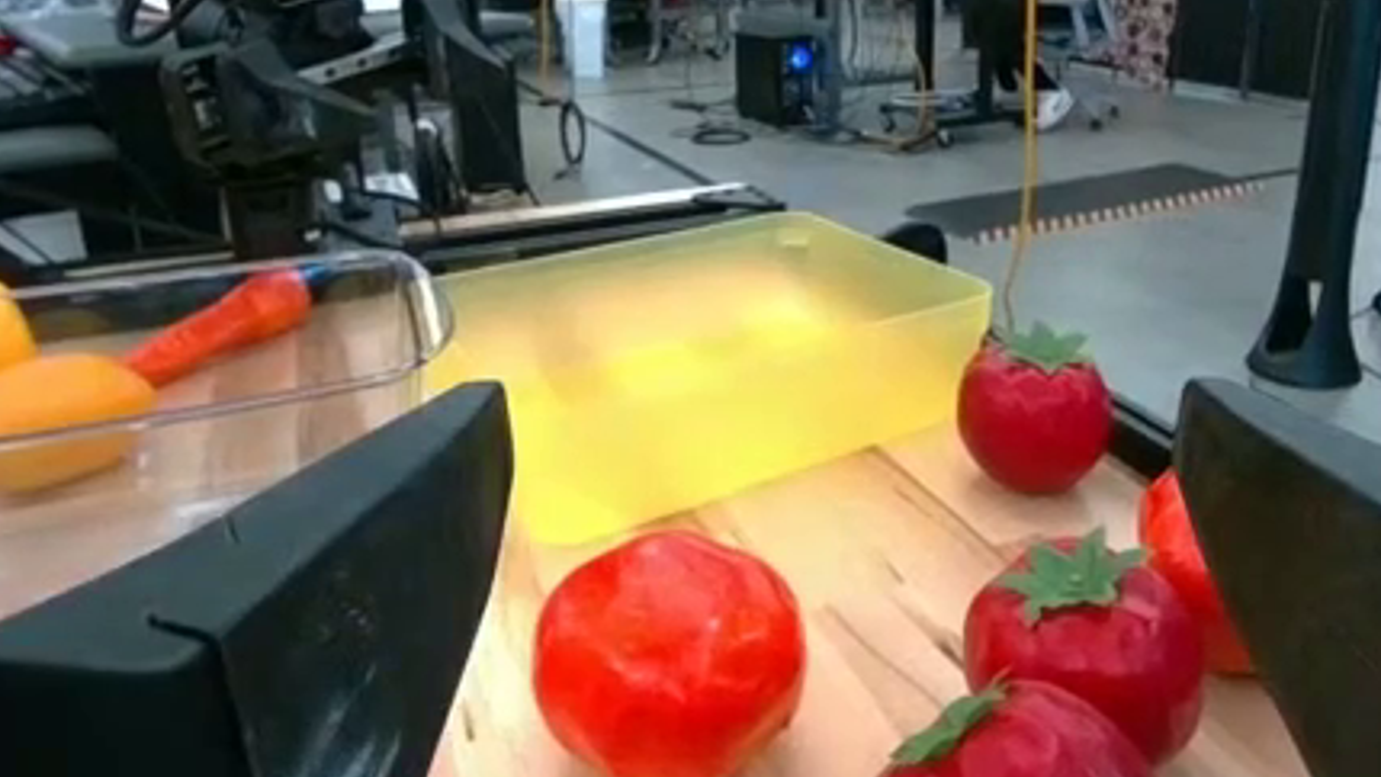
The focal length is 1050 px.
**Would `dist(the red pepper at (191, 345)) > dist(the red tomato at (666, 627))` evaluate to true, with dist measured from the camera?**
Yes.

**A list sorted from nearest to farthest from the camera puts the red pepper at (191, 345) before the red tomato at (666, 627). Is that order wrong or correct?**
Wrong.

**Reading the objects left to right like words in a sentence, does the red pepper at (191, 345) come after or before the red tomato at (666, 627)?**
Before.

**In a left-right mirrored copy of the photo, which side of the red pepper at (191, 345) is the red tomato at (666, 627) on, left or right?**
Left.

